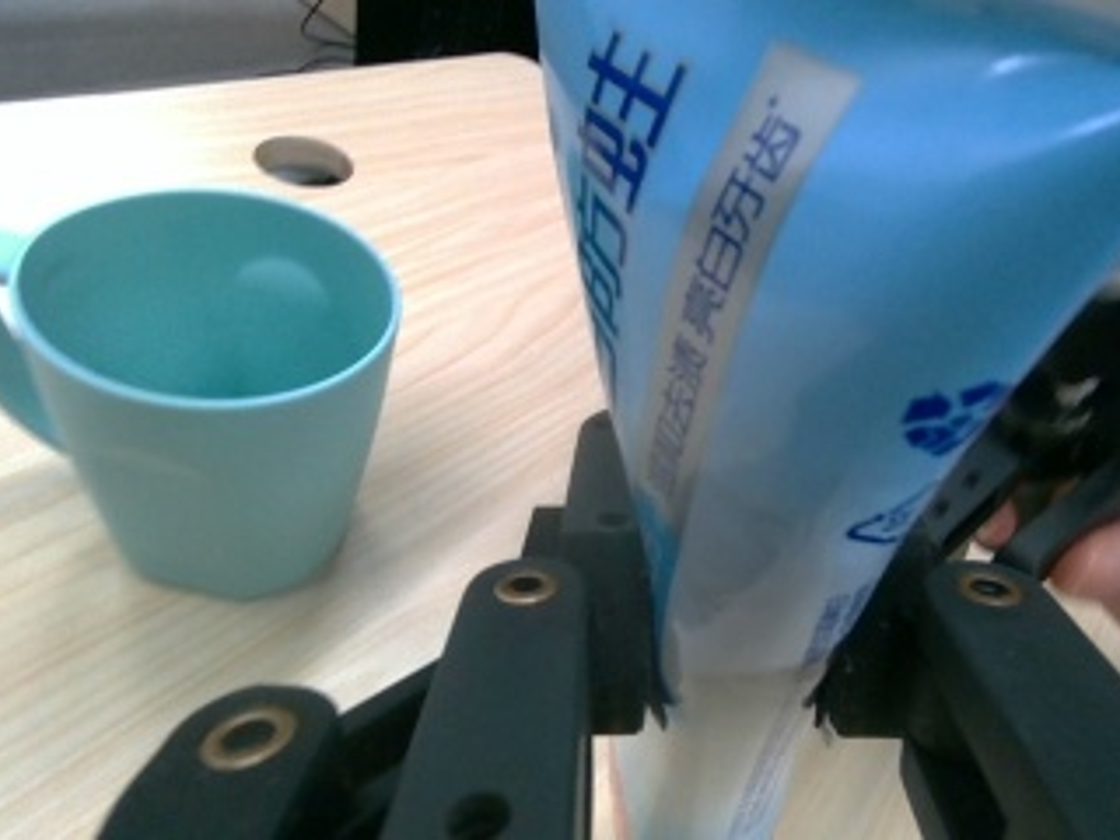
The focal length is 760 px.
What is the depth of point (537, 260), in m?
0.420
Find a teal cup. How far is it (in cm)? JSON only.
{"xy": [183, 358], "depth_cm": 24.2}
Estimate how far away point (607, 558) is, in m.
0.079
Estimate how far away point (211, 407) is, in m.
0.168
